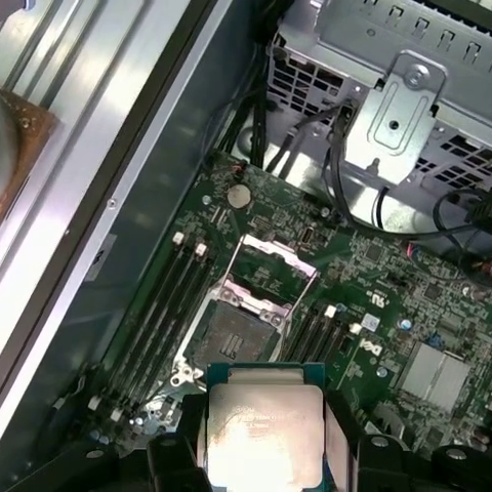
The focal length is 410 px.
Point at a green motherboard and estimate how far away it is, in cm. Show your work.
Pixel: (413, 345)
Edge pixels: (146, 275), (474, 437)
Span in pixels = sqrt((474 - 146)**2 + (437 - 275)**2) = 366 px
True span ~ 30.1 cm
Depth = focal length * true span / span in pixels = 410 * 30.1 / 366 = 33.7 cm
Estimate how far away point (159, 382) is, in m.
0.335
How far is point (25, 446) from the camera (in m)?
0.265
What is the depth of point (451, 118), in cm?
26.8
